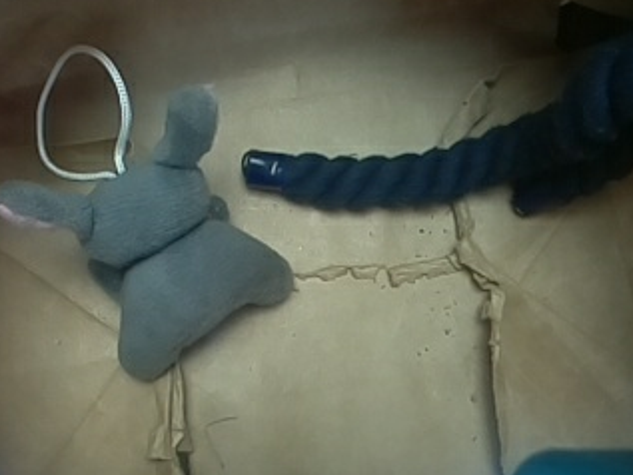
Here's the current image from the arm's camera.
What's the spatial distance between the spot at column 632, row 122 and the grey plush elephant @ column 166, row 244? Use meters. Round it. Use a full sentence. The vector from the spot at column 632, row 122 to the grey plush elephant @ column 166, row 244 has a length of 0.13 m.
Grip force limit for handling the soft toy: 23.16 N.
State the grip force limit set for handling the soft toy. The grip force limit is 23.16 N.
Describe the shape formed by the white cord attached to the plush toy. an oval loop
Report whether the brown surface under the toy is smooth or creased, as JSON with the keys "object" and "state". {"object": "brown surface", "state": "creased"}
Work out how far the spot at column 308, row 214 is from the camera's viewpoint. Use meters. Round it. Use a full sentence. The distance from the camera to the spot at column 308, row 214 is 0.23 m.
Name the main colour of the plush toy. grey
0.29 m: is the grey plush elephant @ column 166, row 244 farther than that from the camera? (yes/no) no
